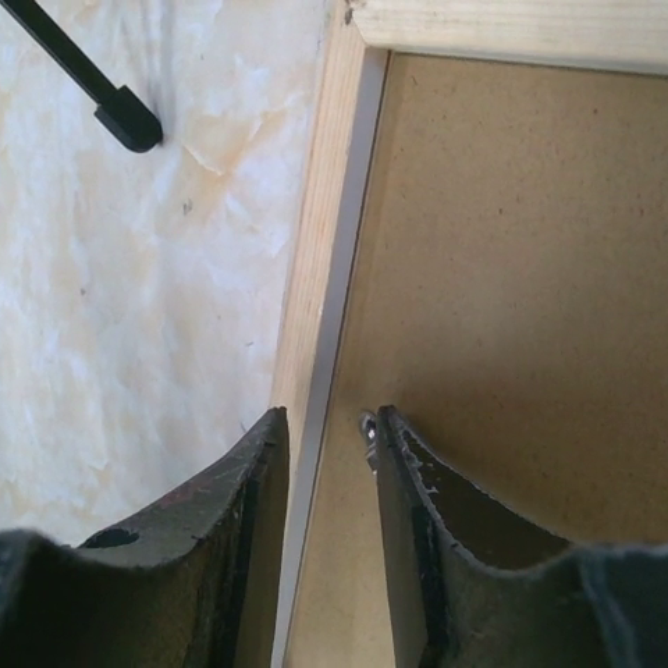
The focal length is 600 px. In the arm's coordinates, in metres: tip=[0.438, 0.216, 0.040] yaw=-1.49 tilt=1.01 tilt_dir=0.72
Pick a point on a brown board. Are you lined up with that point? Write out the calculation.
Brown board: pixel (638, 330)
Spot straight below the gripper: (379, 408)
Offset right in the picture ≈ 0.065 m
Offset up in the picture ≈ 0.026 m
Picture right, in the arm's axes = (cos(yaw), sin(yaw)) = (cos(-1.49), sin(-1.49)) = (0.081, -0.997)
Picture up, in the arm's axes = (-sin(yaw), cos(yaw)) = (0.997, 0.081)
Move = offset right × picture right + offset up × picture up = 0.065 × (0.081, -0.997) + 0.026 × (0.997, 0.081) = (0.031, -0.063) m
Target = tip + move = (0.438, 0.216) + (0.031, -0.063) = (0.469, 0.153) m
Distance to move = √(0.031² + (-0.063)²) = 0.070 m
Lined up (within 0.02 m)? 0.070 ≥ 0.02, so no
